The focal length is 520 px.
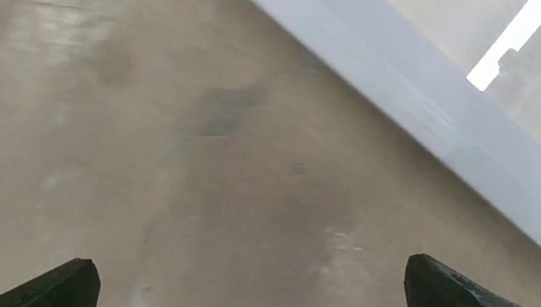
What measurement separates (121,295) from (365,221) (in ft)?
0.29

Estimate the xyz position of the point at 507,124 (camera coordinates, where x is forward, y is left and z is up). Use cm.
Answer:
(16.7, -7.7, 0.9)

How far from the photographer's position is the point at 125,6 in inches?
6.05

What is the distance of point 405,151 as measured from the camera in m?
0.17

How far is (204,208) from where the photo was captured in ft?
0.56

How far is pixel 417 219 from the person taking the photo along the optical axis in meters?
0.17

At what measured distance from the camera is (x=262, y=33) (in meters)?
0.16

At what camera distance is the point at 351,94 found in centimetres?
16.3

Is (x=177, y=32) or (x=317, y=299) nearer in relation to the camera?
(x=177, y=32)

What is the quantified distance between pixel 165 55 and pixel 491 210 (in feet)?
0.39

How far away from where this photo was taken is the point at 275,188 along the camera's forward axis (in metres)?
0.17

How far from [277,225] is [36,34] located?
93 mm

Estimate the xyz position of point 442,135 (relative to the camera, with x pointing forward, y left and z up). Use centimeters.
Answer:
(16.7, -5.5, 0.6)

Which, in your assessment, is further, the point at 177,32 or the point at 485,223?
the point at 485,223

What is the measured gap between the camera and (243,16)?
0.511ft

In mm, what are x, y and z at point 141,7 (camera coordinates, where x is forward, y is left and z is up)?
(154, 37, 42)

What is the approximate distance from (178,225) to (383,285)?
0.07 metres

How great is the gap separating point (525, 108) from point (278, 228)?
8.9 cm

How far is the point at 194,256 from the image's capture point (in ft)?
0.57

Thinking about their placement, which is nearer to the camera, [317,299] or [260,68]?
[260,68]

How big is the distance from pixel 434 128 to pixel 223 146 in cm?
6.8
